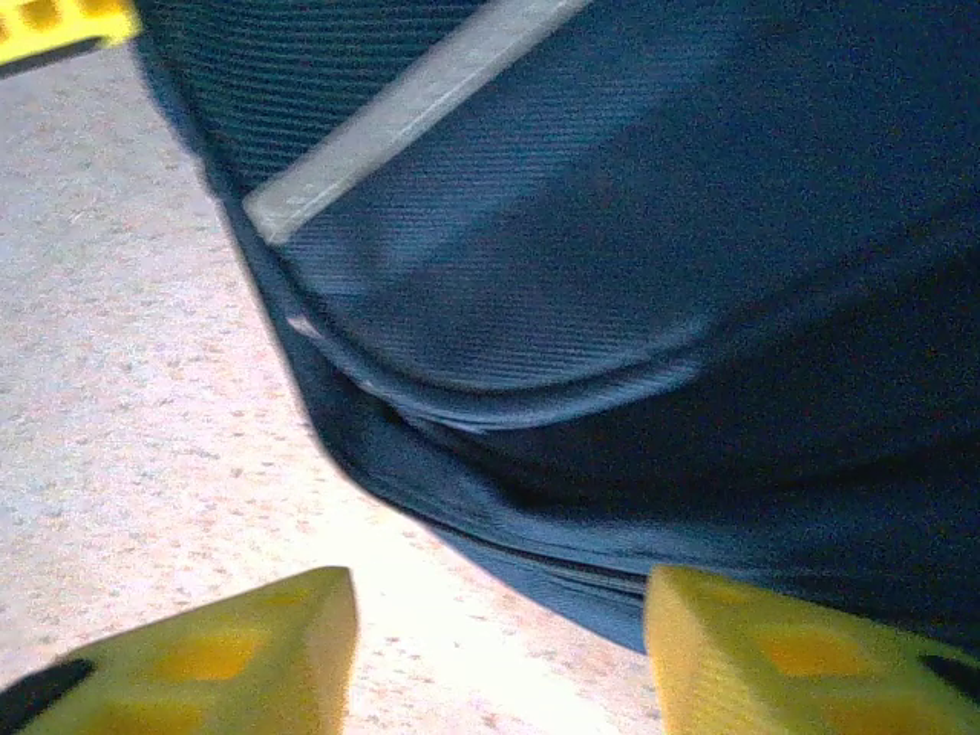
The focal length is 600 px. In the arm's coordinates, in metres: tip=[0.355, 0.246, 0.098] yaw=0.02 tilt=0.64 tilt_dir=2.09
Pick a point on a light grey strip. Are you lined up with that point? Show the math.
Light grey strip: pixel (314, 176)
Going straight down, the gripper lands at: (602, 518)
Gap right in the picture ≈ -0.035 m
Gap up in the picture ≈ 0.073 m
Picture right, in the arm's axes = (cos(yaw), sin(yaw)) = (cos(0.02), sin(0.02)) = (1.000, 0.020)
Picture up, in the arm's axes = (-sin(yaw), cos(yaw)) = (-0.020, 1.000)
Move = gap right × picture right + gap up × picture up = -0.035 × (1.000, 0.020) + 0.073 × (-0.020, 1.000) = (-0.036, 0.072) m
Goal = tip + move = (0.355, 0.246) + (-0.036, 0.072) = (0.319, 0.318) m
Length of the move = √((-0.036)² + 0.072²) = 0.080 m
Lined up (within 0.02 m)? 0.080 ≥ 0.02, so no
